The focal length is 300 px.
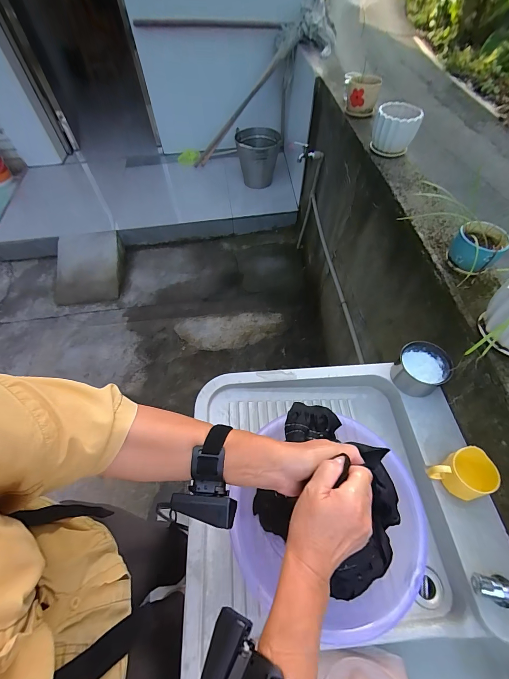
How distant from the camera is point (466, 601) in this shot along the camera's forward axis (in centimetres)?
51.6

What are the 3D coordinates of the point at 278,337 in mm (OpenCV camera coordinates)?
(138, -13, 1715)

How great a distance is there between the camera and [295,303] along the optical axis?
1834 millimetres

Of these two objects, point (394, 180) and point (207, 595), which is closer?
point (207, 595)

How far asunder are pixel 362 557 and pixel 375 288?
0.82 m

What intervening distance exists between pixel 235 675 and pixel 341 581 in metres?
0.28

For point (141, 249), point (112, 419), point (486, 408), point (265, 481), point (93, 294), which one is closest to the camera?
point (112, 419)

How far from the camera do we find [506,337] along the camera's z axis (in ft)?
1.69

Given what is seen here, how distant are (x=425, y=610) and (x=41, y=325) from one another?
2.02 metres

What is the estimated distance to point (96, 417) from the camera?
297 mm

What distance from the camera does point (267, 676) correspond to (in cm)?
22.5

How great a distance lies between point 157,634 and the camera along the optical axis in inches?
22.50

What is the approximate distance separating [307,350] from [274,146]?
1362 mm

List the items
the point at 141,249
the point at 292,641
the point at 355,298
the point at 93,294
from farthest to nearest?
1. the point at 141,249
2. the point at 93,294
3. the point at 355,298
4. the point at 292,641

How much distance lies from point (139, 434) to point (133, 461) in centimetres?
3.5

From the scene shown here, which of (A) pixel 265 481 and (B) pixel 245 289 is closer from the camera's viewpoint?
(A) pixel 265 481

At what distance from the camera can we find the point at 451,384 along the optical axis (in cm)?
65.3

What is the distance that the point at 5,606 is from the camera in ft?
0.65

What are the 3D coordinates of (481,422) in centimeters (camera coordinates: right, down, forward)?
(44.4, 16.2, 57.7)

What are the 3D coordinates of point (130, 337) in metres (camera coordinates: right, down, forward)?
(-0.711, -0.010, 1.689)

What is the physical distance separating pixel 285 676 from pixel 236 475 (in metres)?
0.16

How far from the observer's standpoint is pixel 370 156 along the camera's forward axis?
995 millimetres

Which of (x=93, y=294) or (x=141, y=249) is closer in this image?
(x=93, y=294)
